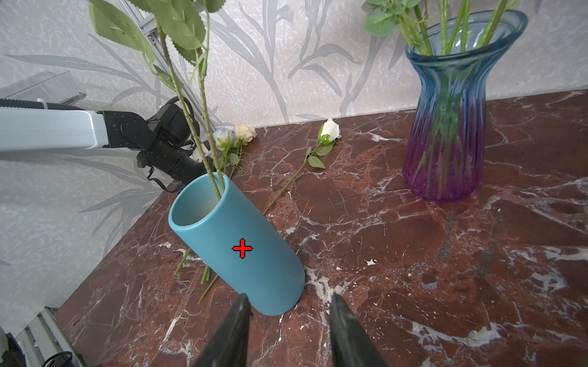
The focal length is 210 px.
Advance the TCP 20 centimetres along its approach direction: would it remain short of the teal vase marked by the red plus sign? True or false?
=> False
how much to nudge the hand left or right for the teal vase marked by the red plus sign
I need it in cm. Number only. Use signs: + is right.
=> -4.4
